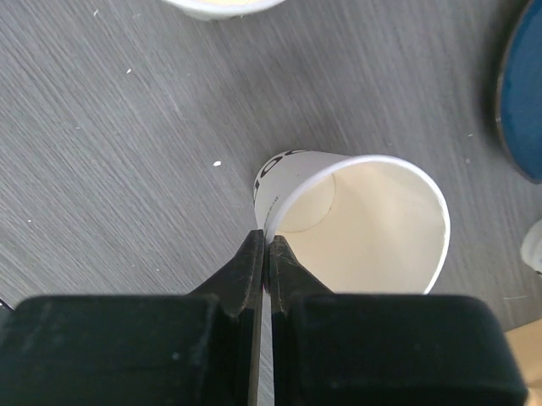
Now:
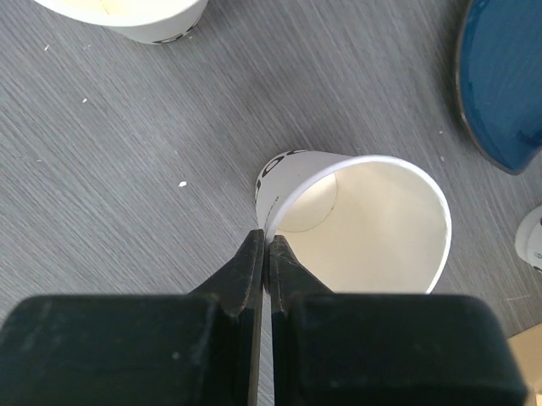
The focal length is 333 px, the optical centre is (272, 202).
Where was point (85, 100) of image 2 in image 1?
[129, 70]
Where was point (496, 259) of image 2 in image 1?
[502, 260]
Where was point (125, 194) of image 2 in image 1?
[160, 168]
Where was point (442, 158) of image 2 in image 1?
[467, 160]
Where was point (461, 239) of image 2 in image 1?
[472, 239]
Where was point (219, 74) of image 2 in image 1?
[266, 56]
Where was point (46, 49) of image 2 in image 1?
[94, 14]
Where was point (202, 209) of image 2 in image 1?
[233, 189]
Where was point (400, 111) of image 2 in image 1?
[436, 110]
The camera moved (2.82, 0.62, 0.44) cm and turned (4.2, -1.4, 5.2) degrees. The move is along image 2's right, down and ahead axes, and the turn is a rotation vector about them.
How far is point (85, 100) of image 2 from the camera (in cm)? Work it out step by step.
Same point in image 1: (129, 70)
Lens distortion: small
With the camera's turn undone = (129, 70) rotated by (-4.2, 1.4, -5.2) degrees = (132, 111)
Parallax in x = 132 − 85 = 47 px
Pixels from centre = 132 − 272 = -140 px
Depth = (focal length × move right − pixels from centre × move ahead) ÷ parallax = (333 × 2.82 − (-140) × 0.44) ÷ 47 = (939.06 − (-61.6)) ÷ 47 = 1000.66 ÷ 47 = 21.3 cm
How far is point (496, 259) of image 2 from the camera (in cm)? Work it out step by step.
Same point in image 1: (502, 260)
Lens distortion: small
With the camera's turn undone = (502, 260) rotated by (-4.2, 1.4, -5.2) degrees = (523, 264)
Parallax in x = 523 − 496 = 27 px
Pixels from centre = 523 − 272 = 251 px
Depth = (focal length × move right − pixels from centre × move ahead) ÷ parallax = (333 × 2.82 − 251 × 0.44) ÷ 27 = (939.06 − 110.44) ÷ 27 = 828.62 ÷ 27 = 30.7 cm
